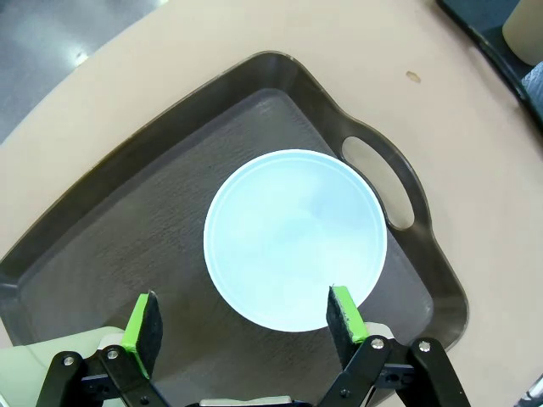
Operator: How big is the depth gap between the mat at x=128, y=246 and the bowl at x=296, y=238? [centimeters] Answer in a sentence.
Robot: The mat at x=128, y=246 is 5 centimetres farther back.
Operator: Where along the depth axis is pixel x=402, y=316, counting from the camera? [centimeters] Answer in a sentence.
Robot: It's roughly 23 centimetres from the lens.
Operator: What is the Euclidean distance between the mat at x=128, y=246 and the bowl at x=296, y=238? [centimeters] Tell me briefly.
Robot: About 15 centimetres.
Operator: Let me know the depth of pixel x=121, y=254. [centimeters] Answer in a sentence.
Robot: It's about 24 centimetres away.
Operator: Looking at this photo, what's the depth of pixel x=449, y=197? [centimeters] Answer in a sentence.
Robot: The depth is 24 centimetres.
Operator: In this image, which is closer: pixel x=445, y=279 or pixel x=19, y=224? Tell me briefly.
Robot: Looks like pixel x=445, y=279.
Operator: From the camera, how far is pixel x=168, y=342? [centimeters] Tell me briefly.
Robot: Roughly 23 centimetres from the viewpoint.
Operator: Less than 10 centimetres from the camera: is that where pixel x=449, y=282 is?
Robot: No
